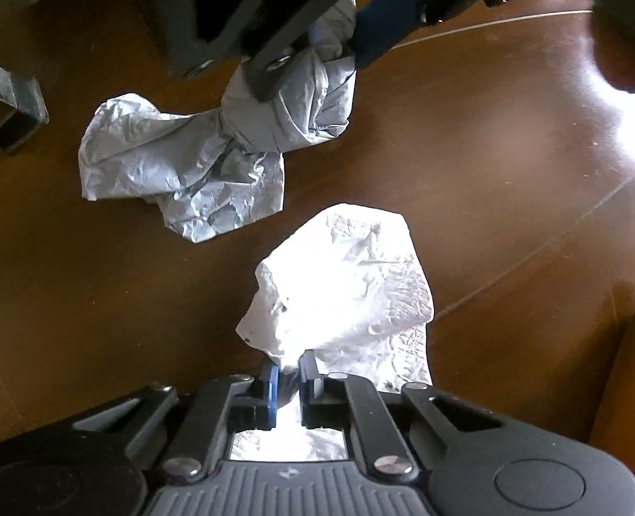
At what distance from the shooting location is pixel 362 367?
0.152m

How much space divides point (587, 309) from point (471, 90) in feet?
0.543

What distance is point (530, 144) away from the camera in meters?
0.189

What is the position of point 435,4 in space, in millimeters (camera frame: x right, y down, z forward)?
(40, -82, 91)

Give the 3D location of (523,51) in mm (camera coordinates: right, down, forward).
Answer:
(143, -140, 186)

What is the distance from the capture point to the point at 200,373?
181 millimetres

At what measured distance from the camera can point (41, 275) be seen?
0.563 feet

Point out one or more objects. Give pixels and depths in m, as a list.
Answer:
- metal furniture leg (9, 97): 0.124 m
- crumpled white paper sheet (340, 285): 0.150 m
- crumpled grey-white wrapper (176, 169): 0.142 m

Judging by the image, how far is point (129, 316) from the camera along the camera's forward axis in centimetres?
17.7

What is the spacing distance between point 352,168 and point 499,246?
0.095m

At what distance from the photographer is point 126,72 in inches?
6.95

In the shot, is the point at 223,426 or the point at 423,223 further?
the point at 423,223

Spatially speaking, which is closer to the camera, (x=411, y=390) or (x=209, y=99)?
(x=411, y=390)

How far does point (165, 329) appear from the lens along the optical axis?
0.588 feet

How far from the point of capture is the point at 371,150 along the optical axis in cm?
18.1

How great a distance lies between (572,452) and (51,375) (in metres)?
0.253

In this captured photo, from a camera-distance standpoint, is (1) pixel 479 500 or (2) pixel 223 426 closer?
(1) pixel 479 500

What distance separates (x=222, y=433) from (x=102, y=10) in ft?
0.869
